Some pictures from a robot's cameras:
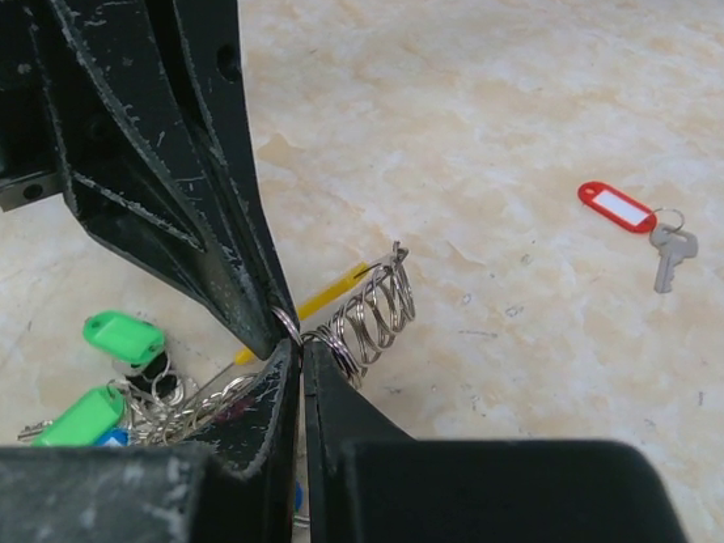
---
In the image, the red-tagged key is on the right.
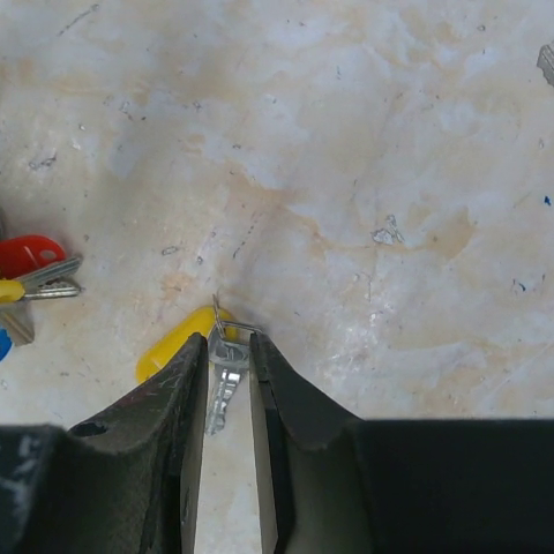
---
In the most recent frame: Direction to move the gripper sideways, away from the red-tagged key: right.
